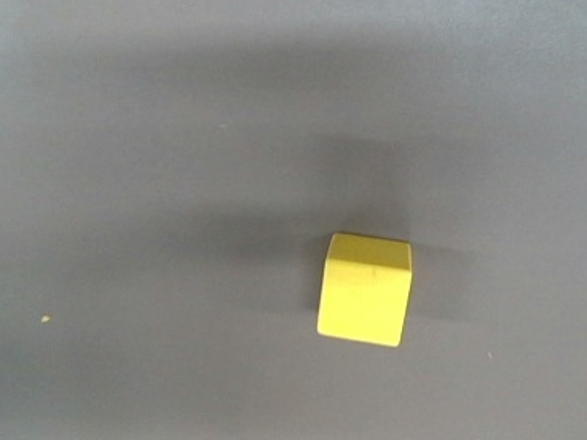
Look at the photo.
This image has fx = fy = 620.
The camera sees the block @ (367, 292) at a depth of 14in.
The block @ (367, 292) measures 2in across.
